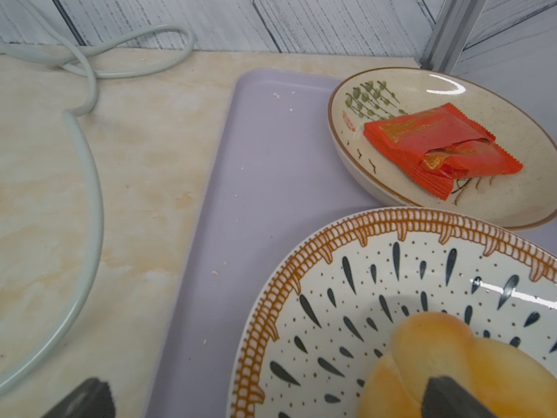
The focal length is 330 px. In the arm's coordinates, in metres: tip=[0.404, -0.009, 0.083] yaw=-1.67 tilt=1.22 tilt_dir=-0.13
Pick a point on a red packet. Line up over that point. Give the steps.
Red packet: at (440, 145)
Going straight down, the gripper lands at: (259, 412)
Gap right in the image ~ 0.129 m
Gap up in the image ~ 0.161 m
Image right, in the arm's axes = (cos(yaw), sin(yaw)) = (cos(-1.67), sin(-1.67)) = (-0.099, -0.995)
Image up, in the arm's axes = (-sin(yaw), cos(yaw)) = (0.995, -0.099)
Move = gap right * image right + gap up * image up = 0.129 * (-0.099, -0.995) + 0.161 * (0.995, -0.099) = (0.147, -0.144) m
Target = tip + move = (0.404, -0.009) + (0.147, -0.144) = (0.551, -0.153) m
Distance to move = sqrt(0.147**2 + (-0.144)**2) = 0.206 m
Lined up already (within 0.02 m)? 0.206 >= 0.02, so no
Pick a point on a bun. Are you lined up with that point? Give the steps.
Bun: at (465, 368)
Going straight down, the gripper lands at: (259, 412)
Gap right in the image ~ 0.079 m
Gap up in the image ~ 0.013 m
Image right, in the arm's axes = (cos(yaw), sin(yaw)) = (cos(-1.67), sin(-1.67)) = (-0.099, -0.995)
Image up, in the arm's axes = (-sin(yaw), cos(yaw)) = (0.995, -0.099)
Move = gap right * image right + gap up * image up = 0.079 * (-0.099, -0.995) + 0.013 * (0.995, -0.099) = (0.005, -0.080) m
Target = tip + move = (0.404, -0.009) + (0.005, -0.080) = (0.409, -0.089) m
Distance to move = sqrt(0.005**2 + (-0.080)**2) = 0.080 m
Lined up (within 0.02 m)? 0.080 >= 0.02, so no
